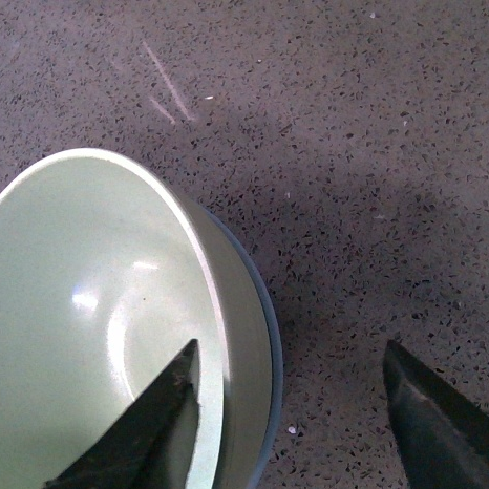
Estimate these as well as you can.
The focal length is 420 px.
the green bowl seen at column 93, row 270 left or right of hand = Left
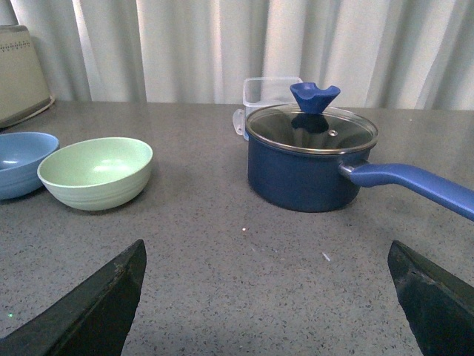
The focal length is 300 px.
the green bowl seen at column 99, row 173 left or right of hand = Left
